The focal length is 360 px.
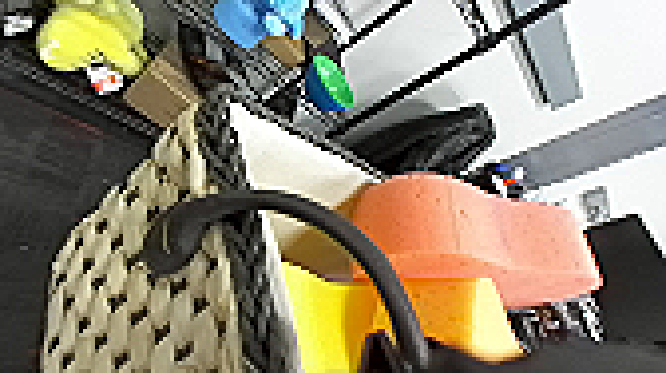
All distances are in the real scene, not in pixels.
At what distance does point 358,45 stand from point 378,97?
273mm

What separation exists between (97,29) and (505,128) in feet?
5.377

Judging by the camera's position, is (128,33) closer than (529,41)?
Yes

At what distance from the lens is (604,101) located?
61.84 inches

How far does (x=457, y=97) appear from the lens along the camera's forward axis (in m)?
1.500

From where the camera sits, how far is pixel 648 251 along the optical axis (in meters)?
1.686

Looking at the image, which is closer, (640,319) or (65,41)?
(65,41)

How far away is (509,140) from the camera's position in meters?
1.781

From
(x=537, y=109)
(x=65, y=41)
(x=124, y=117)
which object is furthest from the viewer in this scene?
(x=537, y=109)

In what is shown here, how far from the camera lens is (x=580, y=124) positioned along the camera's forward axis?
1.722m

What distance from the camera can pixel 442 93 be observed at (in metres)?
1.478

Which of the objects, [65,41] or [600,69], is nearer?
[65,41]

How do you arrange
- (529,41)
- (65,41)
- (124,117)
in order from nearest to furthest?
(65,41) < (124,117) < (529,41)

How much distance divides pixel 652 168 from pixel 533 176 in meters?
0.736

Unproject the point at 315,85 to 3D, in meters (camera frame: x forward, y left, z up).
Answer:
(0.877, 0.033, 0.275)

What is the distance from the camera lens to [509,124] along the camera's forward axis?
167.4cm

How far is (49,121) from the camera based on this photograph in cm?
97.1

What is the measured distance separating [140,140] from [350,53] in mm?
788

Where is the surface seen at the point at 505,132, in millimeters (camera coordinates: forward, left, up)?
(1728, -863, 310)

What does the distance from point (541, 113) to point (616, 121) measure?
44.9cm

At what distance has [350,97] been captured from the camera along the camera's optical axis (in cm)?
96.9

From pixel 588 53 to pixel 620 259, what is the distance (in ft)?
3.499

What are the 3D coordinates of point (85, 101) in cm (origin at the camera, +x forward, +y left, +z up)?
(87.0, 59.9, 23.5)
